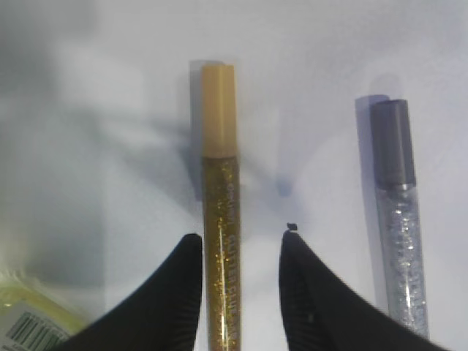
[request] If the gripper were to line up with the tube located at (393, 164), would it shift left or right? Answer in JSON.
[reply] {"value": "right"}
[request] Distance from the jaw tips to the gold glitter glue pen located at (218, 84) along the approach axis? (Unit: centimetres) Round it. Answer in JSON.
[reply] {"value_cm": 3}
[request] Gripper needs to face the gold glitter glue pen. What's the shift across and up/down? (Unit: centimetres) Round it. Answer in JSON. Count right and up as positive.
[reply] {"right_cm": -1, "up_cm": 5}
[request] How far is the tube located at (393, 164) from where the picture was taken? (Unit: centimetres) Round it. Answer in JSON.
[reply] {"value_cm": 13}
